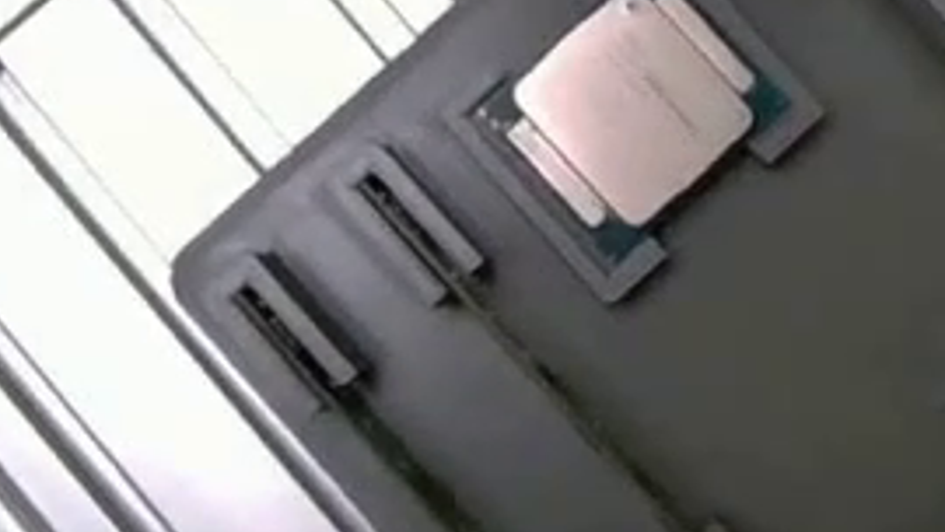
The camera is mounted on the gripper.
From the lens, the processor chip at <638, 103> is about 30.1 cm away.
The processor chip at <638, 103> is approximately 4.9 cm in width.
